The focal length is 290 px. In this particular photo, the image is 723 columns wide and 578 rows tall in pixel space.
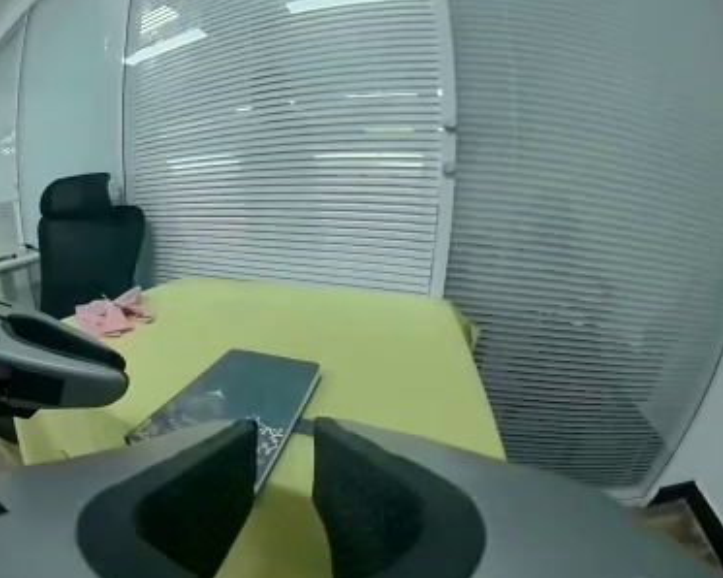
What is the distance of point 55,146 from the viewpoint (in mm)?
769

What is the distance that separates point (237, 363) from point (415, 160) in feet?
1.967

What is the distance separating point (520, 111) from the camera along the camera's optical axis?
0.629 meters

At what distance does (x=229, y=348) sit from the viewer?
430mm

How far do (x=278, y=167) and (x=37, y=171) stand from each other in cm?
135.5

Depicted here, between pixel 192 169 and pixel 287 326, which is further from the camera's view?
pixel 192 169

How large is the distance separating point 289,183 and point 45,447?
0.732 metres

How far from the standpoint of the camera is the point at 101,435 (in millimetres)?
213

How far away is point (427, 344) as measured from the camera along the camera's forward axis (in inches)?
19.78

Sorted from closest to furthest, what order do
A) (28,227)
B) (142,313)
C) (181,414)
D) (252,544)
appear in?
(252,544)
(181,414)
(142,313)
(28,227)

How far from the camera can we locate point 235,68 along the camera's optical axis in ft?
2.134

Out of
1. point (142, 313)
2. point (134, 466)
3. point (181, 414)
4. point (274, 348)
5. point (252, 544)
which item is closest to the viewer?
point (134, 466)

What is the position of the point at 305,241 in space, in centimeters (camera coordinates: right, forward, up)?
(-14.9, 76.8, 12.8)

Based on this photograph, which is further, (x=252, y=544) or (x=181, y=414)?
(x=181, y=414)

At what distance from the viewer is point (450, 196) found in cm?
68.9

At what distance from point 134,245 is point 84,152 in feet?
1.714

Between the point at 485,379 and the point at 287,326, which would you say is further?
the point at 485,379

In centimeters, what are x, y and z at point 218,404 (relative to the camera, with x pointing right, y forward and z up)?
(-15.2, 28.3, -13.0)

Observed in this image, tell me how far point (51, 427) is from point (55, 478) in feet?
1.077

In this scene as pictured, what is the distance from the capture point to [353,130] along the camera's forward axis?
676 millimetres

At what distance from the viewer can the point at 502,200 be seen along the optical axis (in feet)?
2.285

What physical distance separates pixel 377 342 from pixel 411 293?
0.989ft

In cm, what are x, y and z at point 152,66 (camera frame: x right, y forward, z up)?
(-66.3, 66.0, 75.7)
